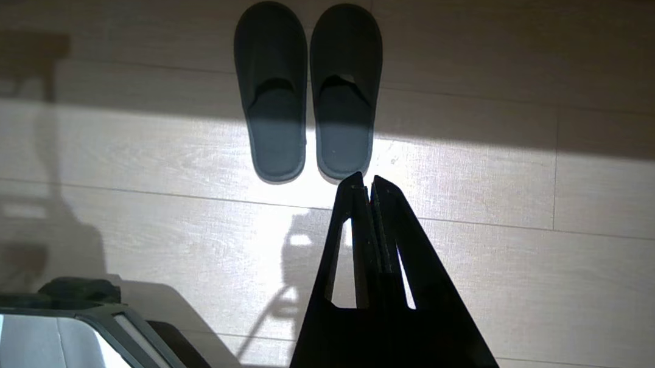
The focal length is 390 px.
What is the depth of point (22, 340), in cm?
33.0
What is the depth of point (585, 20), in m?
0.62
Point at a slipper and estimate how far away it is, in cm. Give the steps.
Location: (269, 41)
Edges: (240, 91), (305, 91)
Apparent size = 305 - 240 = 65 px
Physical size: about 9.9 cm
Depth = focal length * physical size / apparent size = 390 * 9.9 / 65 = 59.4 cm
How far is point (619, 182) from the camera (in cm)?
60.0
